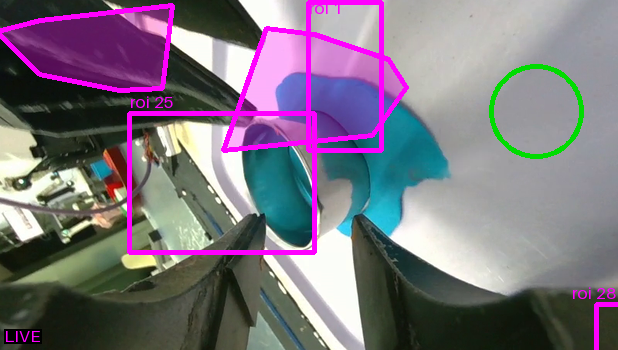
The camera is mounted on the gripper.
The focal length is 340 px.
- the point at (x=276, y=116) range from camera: 21.7 cm
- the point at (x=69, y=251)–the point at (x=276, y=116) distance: 443.2 cm
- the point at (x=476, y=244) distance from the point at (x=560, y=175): 4.7 cm
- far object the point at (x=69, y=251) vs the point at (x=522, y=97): The point at (x=69, y=251)
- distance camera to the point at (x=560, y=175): 10.4 cm
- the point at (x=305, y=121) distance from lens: 16.7 cm
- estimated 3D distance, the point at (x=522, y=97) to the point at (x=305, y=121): 9.4 cm
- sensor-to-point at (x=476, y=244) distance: 14.0 cm
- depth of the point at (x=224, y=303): 8.3 cm
